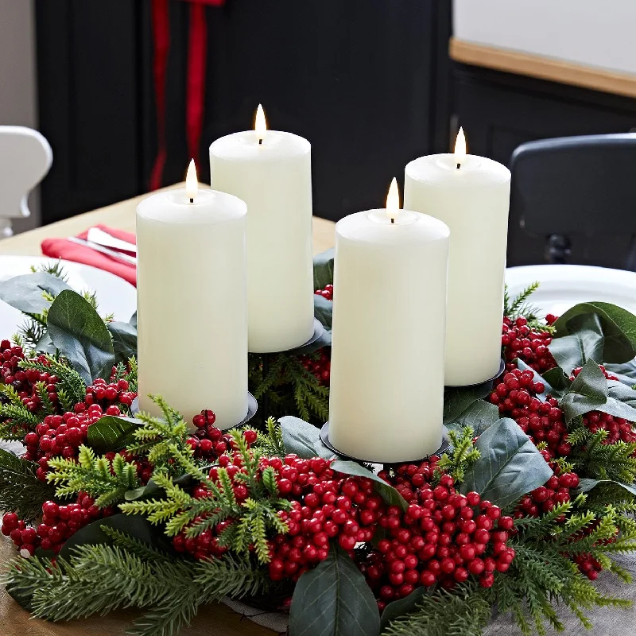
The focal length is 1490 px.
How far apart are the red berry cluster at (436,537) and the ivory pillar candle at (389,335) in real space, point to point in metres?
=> 0.125 m.
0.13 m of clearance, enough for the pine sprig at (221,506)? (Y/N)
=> Y.
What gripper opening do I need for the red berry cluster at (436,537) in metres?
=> 0.093 m.
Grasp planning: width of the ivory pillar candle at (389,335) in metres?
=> 0.066 m.
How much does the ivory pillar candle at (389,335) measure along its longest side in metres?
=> 0.170 m.
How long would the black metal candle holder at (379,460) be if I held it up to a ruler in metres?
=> 0.079 m.
